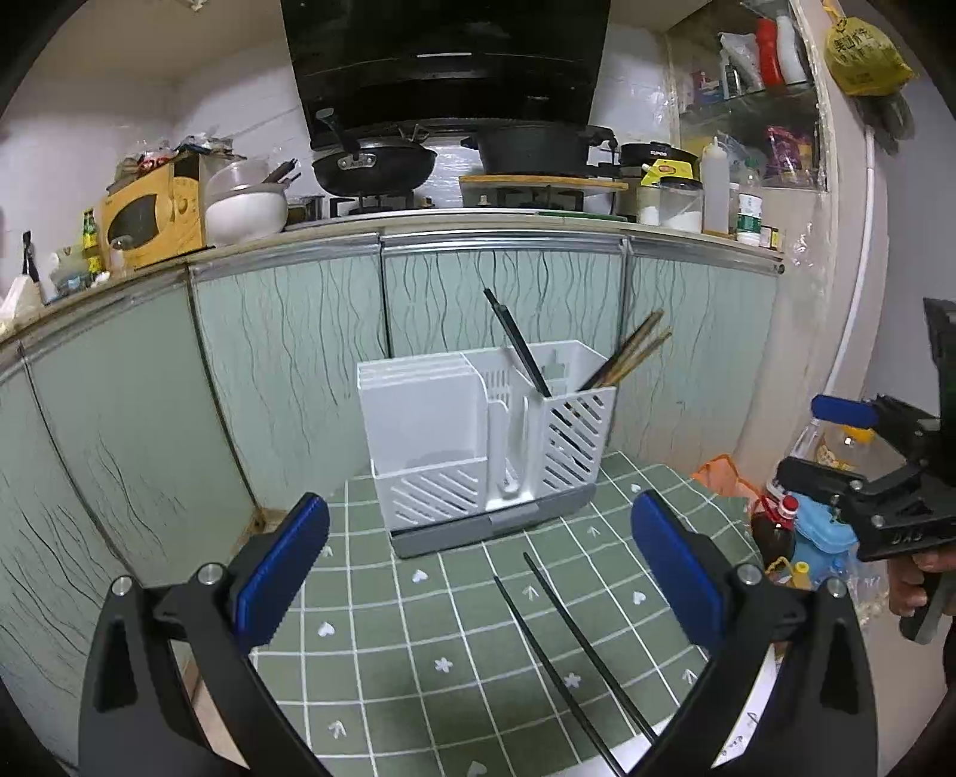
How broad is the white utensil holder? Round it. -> 17 cm
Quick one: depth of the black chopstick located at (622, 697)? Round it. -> 20 cm
